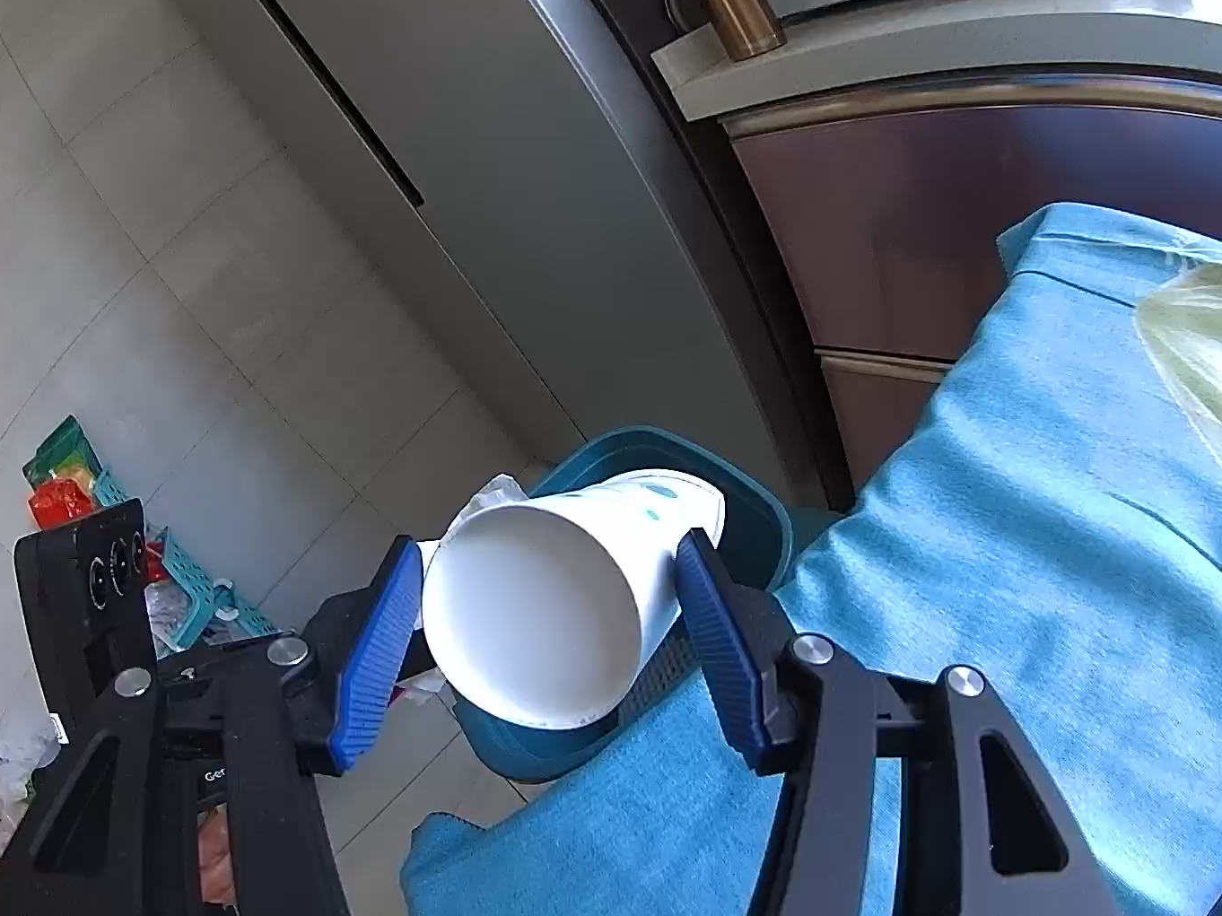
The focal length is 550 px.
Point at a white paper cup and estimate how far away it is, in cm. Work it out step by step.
Pixel: (549, 600)
Endpoints: (460, 521), (664, 634)
Span in pixels = sqrt((664 - 460)^2 + (634 - 521)^2) = 233 px
Actual span ≈ 5.0 cm
Depth = focal length * actual span / span in pixels = 550 * 5.0 / 233 = 11.8 cm
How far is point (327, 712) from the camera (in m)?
0.066
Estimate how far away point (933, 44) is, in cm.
27.9
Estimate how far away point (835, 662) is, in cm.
7.0
